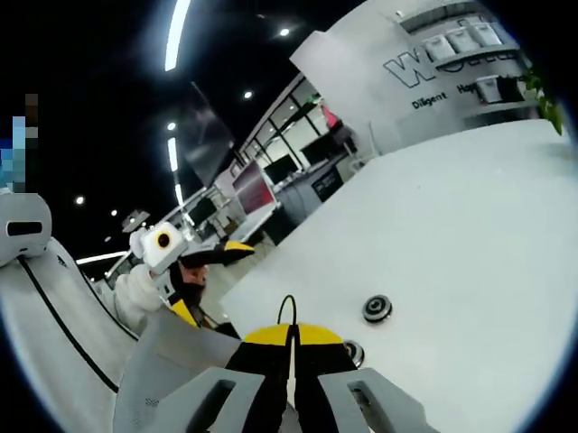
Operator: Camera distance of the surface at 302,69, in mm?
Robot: Roughly 2011 mm from the viewpoint.
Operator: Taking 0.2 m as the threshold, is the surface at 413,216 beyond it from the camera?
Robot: Yes
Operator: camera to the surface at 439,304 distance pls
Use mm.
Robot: 180 mm or so.
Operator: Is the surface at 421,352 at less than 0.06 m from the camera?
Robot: No
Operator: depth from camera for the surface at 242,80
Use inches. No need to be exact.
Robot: Close to 94 in.
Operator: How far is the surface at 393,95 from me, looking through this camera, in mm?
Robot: The surface at 393,95 sits about 1590 mm away.
